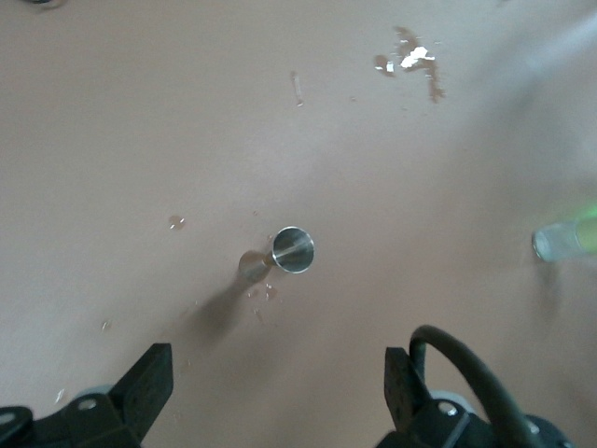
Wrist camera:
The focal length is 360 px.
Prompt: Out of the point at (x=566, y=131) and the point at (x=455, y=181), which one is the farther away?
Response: The point at (x=566, y=131)

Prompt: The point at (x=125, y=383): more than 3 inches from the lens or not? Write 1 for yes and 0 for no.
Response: 1

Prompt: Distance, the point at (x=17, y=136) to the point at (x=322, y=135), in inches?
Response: Around 15.4 inches

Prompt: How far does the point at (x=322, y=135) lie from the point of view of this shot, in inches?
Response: Around 22.6 inches

